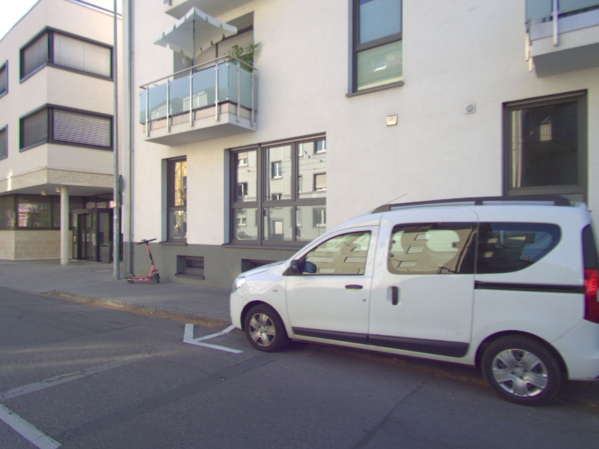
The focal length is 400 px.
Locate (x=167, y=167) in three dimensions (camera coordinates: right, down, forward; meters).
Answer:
(-3.87, -1.62, 11.45)

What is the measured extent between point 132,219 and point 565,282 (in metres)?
11.1

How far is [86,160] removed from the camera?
16.3 meters

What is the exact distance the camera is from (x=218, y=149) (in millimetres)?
10017

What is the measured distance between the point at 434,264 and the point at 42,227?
859 inches

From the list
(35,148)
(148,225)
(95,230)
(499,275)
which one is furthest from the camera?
(95,230)

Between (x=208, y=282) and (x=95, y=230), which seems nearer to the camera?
(x=208, y=282)

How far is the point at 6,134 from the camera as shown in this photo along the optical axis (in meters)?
18.0

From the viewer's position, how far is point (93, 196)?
2182 centimetres

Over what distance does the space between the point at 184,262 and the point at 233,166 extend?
9.88 feet

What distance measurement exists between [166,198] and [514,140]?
8613 mm

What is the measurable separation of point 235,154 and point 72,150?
967 centimetres

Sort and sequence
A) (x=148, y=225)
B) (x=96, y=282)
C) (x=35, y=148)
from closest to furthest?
1. (x=96, y=282)
2. (x=148, y=225)
3. (x=35, y=148)

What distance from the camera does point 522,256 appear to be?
3710 millimetres

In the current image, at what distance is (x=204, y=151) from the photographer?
33.8ft

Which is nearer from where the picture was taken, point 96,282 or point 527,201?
point 527,201

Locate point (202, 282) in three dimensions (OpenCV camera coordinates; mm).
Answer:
(-2382, 1368, 9620)

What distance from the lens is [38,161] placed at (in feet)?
51.5

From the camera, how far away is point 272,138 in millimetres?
9396

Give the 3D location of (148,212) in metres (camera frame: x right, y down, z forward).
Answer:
(-4.47, -0.34, 11.53)

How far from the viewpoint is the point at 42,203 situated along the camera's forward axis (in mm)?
20097

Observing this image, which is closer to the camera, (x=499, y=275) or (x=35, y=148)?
(x=499, y=275)

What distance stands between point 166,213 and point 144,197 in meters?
0.94
